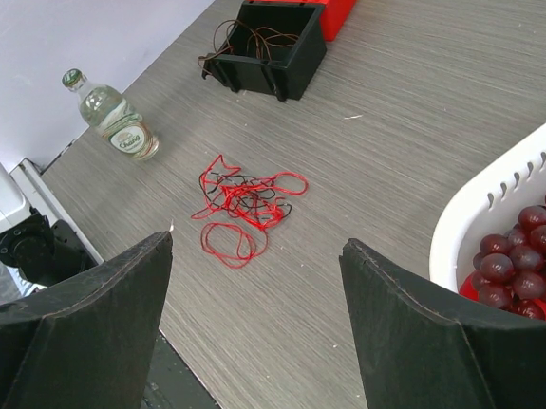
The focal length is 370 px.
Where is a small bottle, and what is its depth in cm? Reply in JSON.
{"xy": [104, 109], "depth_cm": 51.1}
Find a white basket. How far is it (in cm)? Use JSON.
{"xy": [514, 183], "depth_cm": 25.8}
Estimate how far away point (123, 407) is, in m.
0.101
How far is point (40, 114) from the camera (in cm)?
69.8
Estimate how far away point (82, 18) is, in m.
0.661
